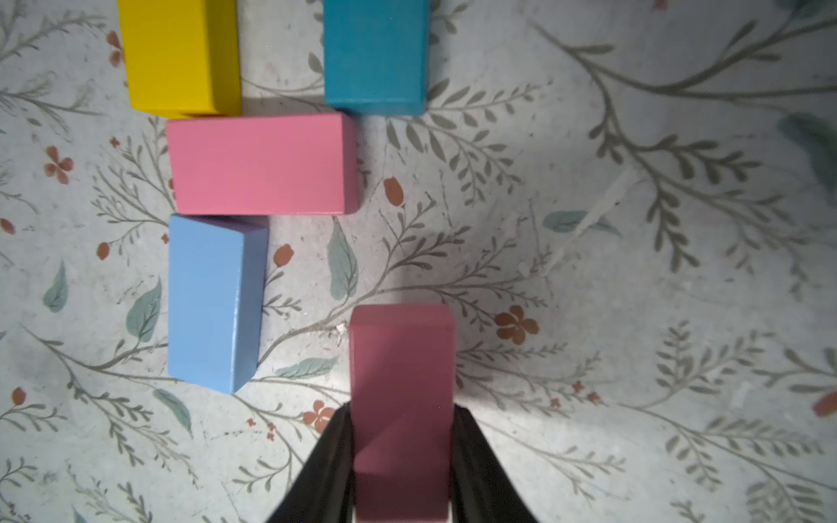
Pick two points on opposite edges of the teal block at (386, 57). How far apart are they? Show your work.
Actual size ≈ 3.0 cm
Edge pixels: (324, 57), (427, 57)
Size in the image = 427 − 324 = 103 px
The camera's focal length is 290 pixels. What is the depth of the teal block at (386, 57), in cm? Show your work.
Distance from the camera = focal length × actual size / size in the image = 290 × 3.0 / 103 = 8.4 cm
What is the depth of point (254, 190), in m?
0.096
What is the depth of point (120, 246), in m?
0.124
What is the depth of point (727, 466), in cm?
10.4
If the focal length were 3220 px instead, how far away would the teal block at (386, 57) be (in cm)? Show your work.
Distance from the camera = focal length × actual size / size in the image = 3220 × 3.0 / 103 = 93.8 cm
